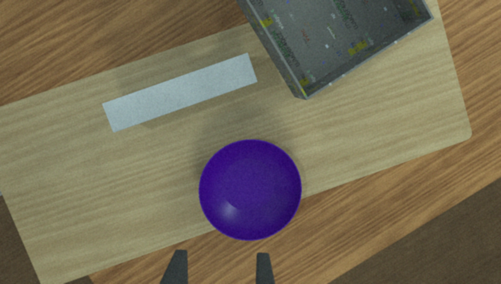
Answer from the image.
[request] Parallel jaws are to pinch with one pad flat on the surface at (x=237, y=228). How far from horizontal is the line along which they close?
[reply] Around 39 deg.
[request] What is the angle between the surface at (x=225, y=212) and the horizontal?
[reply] Around 38 deg.
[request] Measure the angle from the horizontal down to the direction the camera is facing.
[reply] Around 81 deg.
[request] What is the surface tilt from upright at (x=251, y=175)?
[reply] Around 90 deg.
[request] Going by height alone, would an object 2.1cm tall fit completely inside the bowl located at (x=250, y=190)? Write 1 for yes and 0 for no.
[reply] 1
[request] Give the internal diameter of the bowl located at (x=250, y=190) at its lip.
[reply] Around 11.7cm.
